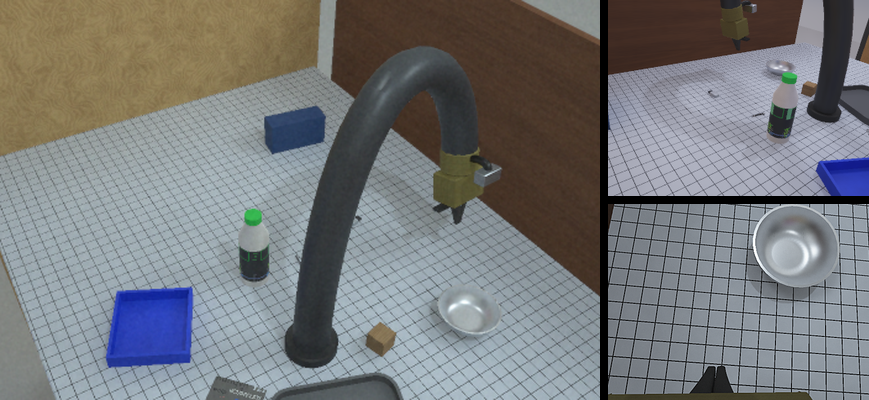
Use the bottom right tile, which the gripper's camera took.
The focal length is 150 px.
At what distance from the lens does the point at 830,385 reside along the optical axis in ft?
0.697

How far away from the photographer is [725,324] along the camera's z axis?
0.675 feet

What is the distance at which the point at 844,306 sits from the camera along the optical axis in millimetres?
228

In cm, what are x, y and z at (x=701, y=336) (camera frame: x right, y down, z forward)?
(-4.9, 4.5, 20.0)

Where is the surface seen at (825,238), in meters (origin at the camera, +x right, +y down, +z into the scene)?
(0.115, -0.086, 0.213)

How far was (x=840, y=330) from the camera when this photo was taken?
0.223m

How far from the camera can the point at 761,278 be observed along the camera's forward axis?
219 millimetres

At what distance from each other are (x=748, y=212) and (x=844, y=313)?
201 mm

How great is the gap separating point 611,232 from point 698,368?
0.221m

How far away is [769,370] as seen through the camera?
0.206 m

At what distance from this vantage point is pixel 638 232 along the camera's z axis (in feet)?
0.677

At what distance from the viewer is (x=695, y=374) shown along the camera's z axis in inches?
7.64

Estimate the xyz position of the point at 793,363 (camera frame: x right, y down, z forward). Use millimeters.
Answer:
(71, 80, 210)

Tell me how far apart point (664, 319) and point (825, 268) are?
21.9cm

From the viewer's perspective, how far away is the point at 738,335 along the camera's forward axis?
0.676ft

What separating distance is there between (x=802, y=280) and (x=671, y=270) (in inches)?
6.97
